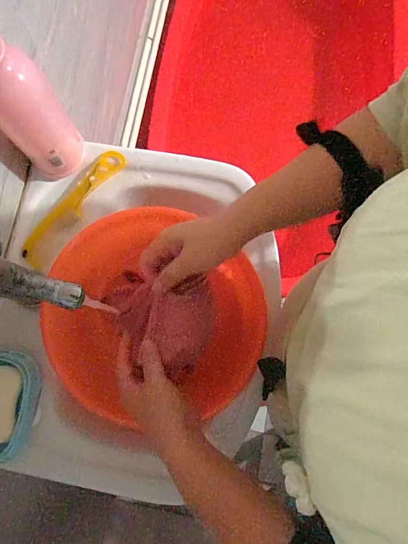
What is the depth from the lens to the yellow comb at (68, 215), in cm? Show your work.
Opposite edges: (120, 152), (23, 259)
True size across the line of sight ≈ 21.5 cm
Size in the image = √((120 − 23)² + (259 − 152)²) = 144 px
Focal length ≈ 360 px
Depth = focal length × true size / size in the image = 360 × 21.5 / 144 = 53.8 cm
